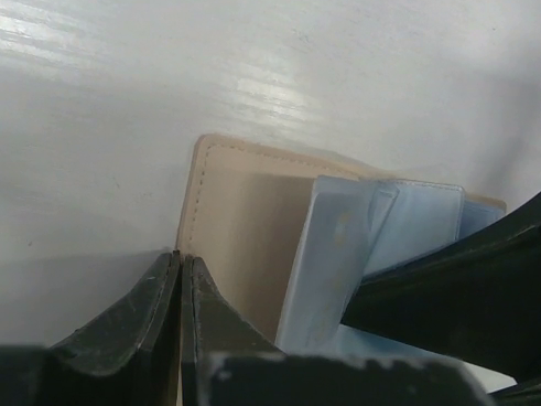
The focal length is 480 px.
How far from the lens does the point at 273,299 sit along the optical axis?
0.578 feet

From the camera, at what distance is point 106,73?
127 mm

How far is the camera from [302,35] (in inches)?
6.34

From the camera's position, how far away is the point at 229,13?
0.14 meters

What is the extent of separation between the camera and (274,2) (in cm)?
15.3

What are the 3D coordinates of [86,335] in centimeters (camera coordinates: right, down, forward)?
(-3.2, 2.3, 8.0)

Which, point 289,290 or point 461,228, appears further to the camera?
point 461,228

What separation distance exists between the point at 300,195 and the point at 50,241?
0.284 ft

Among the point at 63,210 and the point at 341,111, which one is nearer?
the point at 63,210

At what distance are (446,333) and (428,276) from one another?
0.03 meters

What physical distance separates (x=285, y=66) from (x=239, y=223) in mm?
54

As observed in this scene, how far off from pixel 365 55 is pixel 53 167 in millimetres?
115

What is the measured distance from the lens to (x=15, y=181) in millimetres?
119

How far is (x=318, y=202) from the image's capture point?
17.1cm

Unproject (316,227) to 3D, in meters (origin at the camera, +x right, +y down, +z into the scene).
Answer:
(0.015, 0.009, 0.172)

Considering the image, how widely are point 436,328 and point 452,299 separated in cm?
1.3

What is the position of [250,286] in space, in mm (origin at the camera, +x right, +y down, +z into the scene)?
(-7, 29, 169)

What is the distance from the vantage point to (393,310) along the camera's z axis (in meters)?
0.18

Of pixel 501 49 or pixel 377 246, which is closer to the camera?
pixel 377 246

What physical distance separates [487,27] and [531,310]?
11.4 centimetres

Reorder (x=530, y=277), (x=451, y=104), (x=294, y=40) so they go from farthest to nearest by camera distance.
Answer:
(x=451, y=104)
(x=530, y=277)
(x=294, y=40)

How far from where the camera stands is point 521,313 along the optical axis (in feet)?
0.62

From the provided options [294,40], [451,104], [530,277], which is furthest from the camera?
[451,104]
